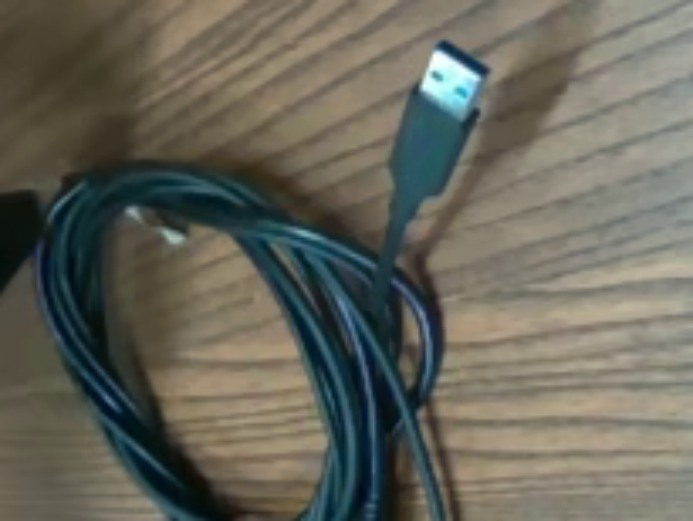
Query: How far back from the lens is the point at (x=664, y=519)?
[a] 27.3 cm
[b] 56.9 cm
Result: [a] 27.3 cm
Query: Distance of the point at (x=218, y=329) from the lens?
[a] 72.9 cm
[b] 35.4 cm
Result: [b] 35.4 cm
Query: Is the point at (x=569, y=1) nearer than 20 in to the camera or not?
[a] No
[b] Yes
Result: [b] Yes
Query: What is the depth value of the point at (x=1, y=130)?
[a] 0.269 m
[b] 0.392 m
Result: [b] 0.392 m
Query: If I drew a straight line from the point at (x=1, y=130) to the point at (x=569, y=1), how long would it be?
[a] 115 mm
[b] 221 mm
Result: [b] 221 mm
